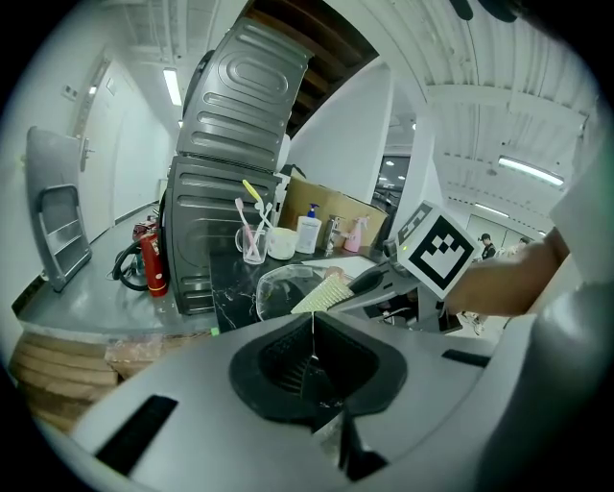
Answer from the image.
Input: farther from camera: the spot at pixel (193, 169) or the spot at pixel (248, 155)? Tell me briefly.
Output: The spot at pixel (248, 155) is the more distant one.
Input: what depth is the spot at pixel (323, 163) at
(in mm) Tell me briefly.
Output: Approximately 1586 millimetres.
Input: If you measured from the camera, would the spot at pixel (436, 273) or the spot at pixel (303, 172) be closer? Tell me briefly.
Output: It looks like the spot at pixel (436, 273) is nearer.
Input: So how far is the spot at pixel (350, 267) from the spot at pixel (248, 155) (mm)? Tell me briefly.
Output: Just about 688 millimetres.
Input: Given 1900 millimetres, is the spot at pixel (355, 191) nearer the camera than that? True or false?
Output: true
Input: How far is the spot at pixel (193, 169) located from the spot at pixel (436, 273) (mm)? Tell me briefly.
Output: Roughly 780 millimetres.
Input: Give me the range from the camera to the spot at pixel (350, 267). (in mm) Tell me briefly.
Output: 589 millimetres.
